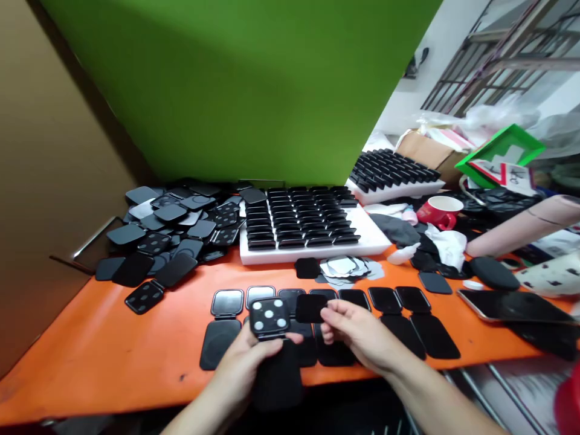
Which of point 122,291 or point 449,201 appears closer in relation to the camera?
point 122,291

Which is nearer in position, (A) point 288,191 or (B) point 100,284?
(B) point 100,284

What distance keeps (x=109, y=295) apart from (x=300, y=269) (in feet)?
1.25

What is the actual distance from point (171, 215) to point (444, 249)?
26.97 inches

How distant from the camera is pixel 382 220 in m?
0.56

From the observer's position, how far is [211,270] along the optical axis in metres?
0.42

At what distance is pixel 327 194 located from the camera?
0.56 m

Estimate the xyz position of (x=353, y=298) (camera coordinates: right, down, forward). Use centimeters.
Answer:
(12.9, 21.9, 39.7)

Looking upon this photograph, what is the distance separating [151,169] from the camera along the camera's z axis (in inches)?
21.32

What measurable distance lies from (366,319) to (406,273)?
26.0 centimetres

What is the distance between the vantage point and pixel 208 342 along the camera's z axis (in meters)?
0.31

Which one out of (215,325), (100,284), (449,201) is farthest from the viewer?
(449,201)

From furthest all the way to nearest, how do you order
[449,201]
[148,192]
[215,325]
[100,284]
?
[449,201] > [148,192] > [100,284] > [215,325]

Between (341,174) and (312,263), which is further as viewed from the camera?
(341,174)

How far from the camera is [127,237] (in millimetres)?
391

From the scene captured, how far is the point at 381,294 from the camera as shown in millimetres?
414

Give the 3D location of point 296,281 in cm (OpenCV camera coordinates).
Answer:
(1.3, 18.5, 41.4)

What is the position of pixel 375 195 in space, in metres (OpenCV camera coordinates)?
(0.283, -0.095, 0.646)

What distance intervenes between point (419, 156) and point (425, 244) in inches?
18.87

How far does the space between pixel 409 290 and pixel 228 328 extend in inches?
15.08

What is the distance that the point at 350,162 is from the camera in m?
0.58

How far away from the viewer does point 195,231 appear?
43.1cm

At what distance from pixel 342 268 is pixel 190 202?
42.8cm
